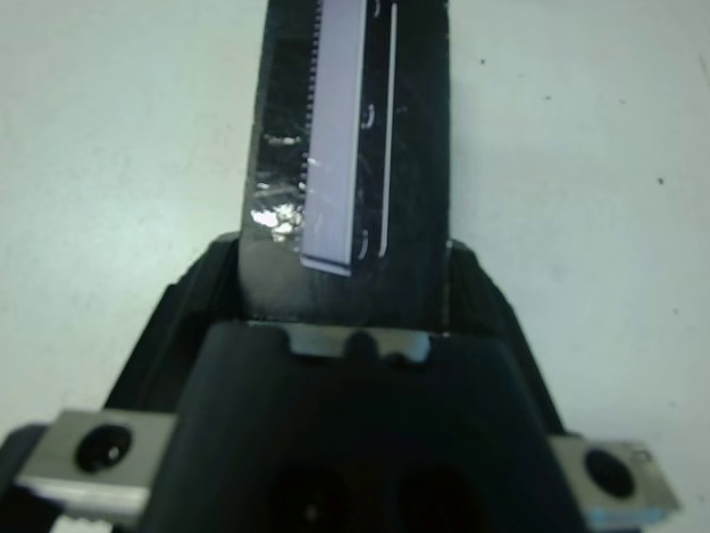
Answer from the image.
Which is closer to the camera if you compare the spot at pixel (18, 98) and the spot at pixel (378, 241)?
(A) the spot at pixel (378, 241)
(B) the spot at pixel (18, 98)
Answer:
A
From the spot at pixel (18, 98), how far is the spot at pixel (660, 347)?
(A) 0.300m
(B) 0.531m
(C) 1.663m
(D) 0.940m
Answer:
A
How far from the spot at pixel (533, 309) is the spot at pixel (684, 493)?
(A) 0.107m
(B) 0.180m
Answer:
A
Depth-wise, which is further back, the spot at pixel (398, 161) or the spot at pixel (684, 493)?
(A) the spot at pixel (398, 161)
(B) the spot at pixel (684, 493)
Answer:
B
